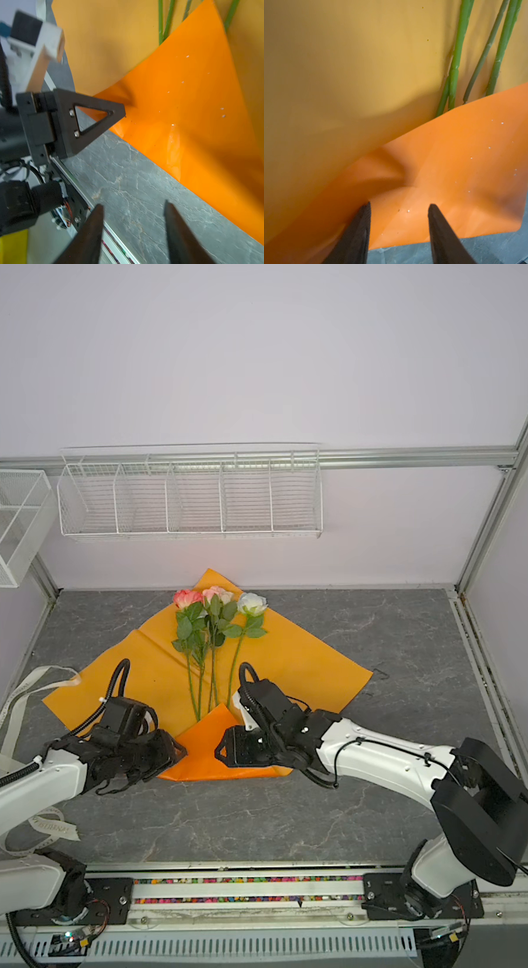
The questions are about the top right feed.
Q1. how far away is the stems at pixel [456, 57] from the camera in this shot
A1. About 11.5 centimeters.

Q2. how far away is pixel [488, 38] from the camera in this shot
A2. About 13.6 centimeters.

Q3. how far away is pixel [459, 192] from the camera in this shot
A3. About 13.9 centimeters.

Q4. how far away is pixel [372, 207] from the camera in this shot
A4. About 10.3 centimeters.

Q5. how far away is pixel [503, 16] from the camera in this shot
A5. About 13.8 centimeters.

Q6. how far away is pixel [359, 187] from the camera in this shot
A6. About 9.6 centimeters.

